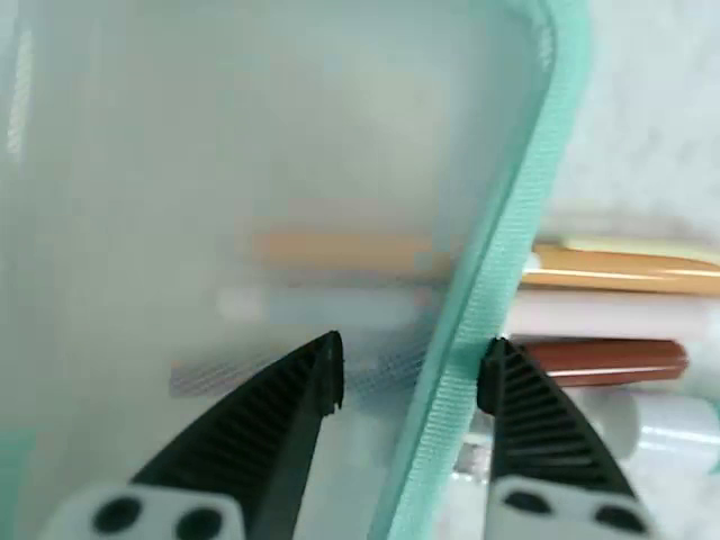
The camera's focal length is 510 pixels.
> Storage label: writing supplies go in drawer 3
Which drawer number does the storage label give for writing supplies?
Drawer 3
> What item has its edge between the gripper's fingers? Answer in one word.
Pouch
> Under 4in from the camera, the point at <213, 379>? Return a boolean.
false
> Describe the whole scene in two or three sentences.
A translucent pouch with mint-green fabric edging lies on a pale surface, with two black ridged gripper fingers at its edge. Several pen-like items, including orange-brown, pale and dark red ones, stick out to the right, and some of their shapes show blurrily through the pouch.
